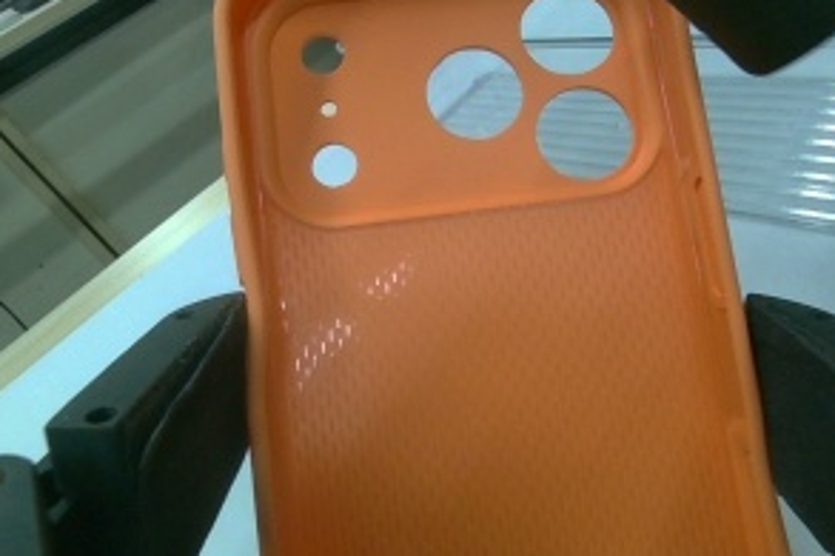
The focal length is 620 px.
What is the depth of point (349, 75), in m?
0.097
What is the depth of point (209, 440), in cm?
7.6
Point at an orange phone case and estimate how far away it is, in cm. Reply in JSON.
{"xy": [511, 469], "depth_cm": 8.9}
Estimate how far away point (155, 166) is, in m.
1.447
